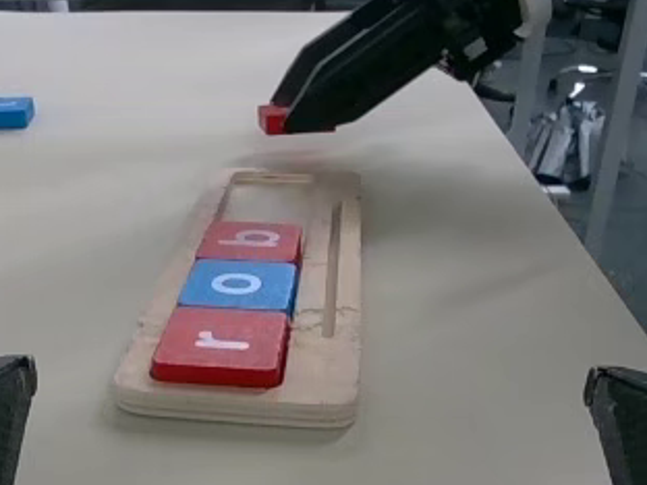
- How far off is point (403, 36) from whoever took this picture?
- 0.319 m
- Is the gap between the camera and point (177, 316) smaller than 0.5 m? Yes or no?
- yes
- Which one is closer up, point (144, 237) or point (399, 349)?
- point (399, 349)
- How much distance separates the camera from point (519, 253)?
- 0.281 m
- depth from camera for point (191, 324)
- 0.206 m
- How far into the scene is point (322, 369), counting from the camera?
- 0.196 m
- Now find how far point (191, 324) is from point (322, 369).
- 0.036 m
